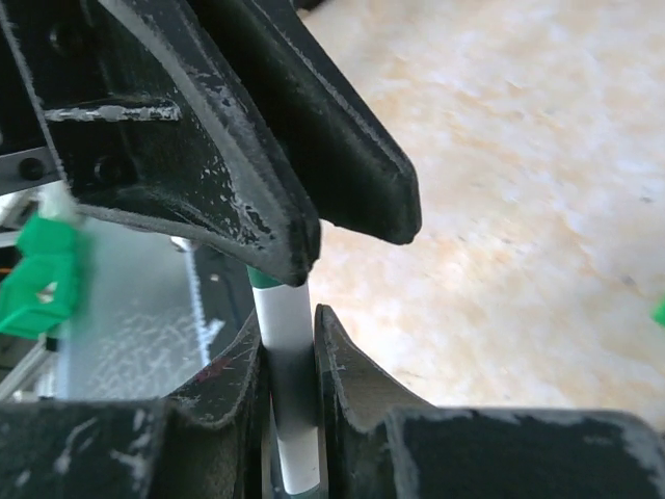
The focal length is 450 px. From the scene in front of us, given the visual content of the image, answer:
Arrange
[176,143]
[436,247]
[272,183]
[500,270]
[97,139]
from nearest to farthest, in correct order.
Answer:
1. [272,183]
2. [176,143]
3. [97,139]
4. [500,270]
5. [436,247]

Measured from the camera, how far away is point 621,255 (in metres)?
0.308

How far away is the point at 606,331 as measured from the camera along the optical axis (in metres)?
0.298

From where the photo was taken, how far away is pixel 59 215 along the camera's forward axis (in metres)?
0.933

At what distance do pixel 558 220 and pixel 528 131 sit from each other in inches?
3.44

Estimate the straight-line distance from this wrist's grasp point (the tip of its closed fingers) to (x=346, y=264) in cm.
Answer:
30.9

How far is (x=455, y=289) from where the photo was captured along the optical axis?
0.374m

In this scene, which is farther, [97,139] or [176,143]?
[97,139]

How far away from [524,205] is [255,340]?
0.314 meters

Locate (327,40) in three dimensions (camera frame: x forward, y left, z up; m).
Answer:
(0.619, 0.007, 0.288)

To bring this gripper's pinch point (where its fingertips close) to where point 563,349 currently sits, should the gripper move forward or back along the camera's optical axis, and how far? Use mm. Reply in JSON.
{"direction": "forward", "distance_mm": 162}

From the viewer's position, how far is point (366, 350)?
40.6cm

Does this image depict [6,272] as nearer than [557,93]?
No

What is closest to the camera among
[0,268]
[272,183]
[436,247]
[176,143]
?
[272,183]

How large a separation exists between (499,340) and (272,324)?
27.9 centimetres

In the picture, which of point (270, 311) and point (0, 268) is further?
point (0, 268)

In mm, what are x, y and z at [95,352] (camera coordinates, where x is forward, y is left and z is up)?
(711, 388, -169)

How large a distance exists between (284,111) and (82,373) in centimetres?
78.6

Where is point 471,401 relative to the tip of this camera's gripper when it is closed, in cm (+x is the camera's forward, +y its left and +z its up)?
(18.6, -11.3, -9.1)

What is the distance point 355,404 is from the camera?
0.072m

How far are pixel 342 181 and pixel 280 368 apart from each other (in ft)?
0.131

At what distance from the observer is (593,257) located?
0.318 metres

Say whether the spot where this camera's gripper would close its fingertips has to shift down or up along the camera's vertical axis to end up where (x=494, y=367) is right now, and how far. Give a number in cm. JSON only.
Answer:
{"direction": "down", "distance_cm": 6.5}

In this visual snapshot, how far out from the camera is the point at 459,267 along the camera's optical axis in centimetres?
37.8

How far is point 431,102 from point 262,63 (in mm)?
415

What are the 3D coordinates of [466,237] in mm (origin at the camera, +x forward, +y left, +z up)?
(385, -112, 10)

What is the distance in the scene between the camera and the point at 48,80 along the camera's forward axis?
0.319ft
